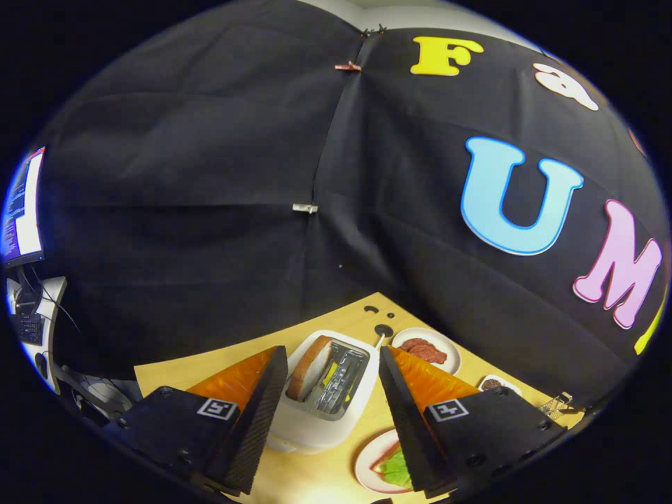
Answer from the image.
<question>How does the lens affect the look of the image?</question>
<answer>Fisheye distortion with dark corners</answer>
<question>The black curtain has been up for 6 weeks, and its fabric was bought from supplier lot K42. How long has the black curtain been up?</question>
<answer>6 weeks</answer>
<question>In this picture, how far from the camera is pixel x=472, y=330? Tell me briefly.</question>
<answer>The camera is 556 mm from pixel x=472, y=330.</answer>
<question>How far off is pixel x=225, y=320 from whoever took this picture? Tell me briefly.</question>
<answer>866 mm.</answer>
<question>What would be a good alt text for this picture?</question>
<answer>A fisheye view of a two-fingered gripper over a wooden table with food on plates, in front of a black curtain with colorful letters.</answer>
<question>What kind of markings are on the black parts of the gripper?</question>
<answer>Each side has a small square black-and-white marker, like a printed code tag.</answer>
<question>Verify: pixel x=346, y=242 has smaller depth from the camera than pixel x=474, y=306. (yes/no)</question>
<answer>no</answer>
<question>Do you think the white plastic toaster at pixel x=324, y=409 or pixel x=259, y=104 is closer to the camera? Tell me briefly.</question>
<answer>Closer: the white plastic toaster at pixel x=324, y=409</answer>
